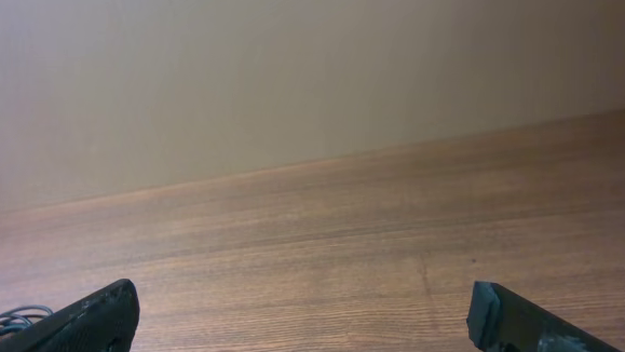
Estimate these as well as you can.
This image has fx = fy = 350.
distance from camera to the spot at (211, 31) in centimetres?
54.1
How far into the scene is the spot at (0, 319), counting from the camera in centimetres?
38.1
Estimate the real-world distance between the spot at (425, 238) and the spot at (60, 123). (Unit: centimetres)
64.9
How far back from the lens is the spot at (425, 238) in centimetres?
38.6
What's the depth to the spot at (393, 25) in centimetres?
52.8
